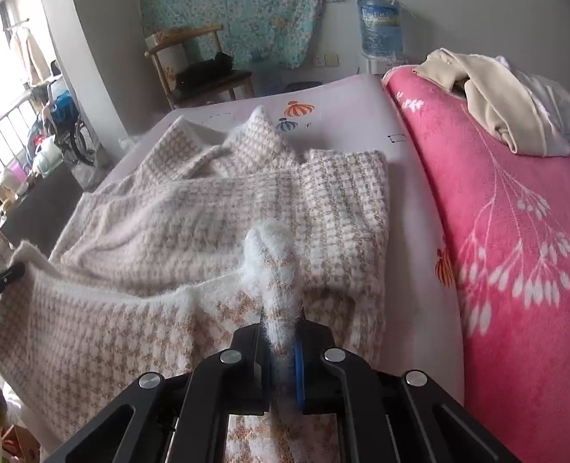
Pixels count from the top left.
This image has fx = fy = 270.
<question>What's the z-distance of the spot at pixel 422,330 from the camera? A rough figure will do. Write numbers in words.</question>
<answer>one hundred sixty-eight millimetres</answer>
<question>Range to the spot at pixel 407,307? A rough figure will do. Write numbers in words.</question>
<answer>one hundred eighty-two millimetres</answer>
<question>Quick one: depth of the spot at pixel 70,262? A rough figure will do. Write numbers in words.</question>
<answer>two hundred sixty-two millimetres</answer>
<question>What's the z-distance of the spot at pixel 224,223 from the camera? A rough figure will do. Write numbers in words.</question>
<answer>two hundred fifty-four millimetres</answer>
<question>How far do you reckon the spot at pixel 422,330 is from the spot at pixel 155,217? A rough figure will do. Write numbers in words.</question>
<answer>two hundred sixty-eight millimetres</answer>
<question>Give an estimate of the distance between the spot at pixel 70,262 and the spot at pixel 106,330. A rough figure will do. Write numbers in words.</question>
<answer>one hundred ninety-three millimetres</answer>
<question>Tell which is farther away: the spot at pixel 407,145 or the spot at pixel 106,330.</question>
<answer>the spot at pixel 407,145</answer>
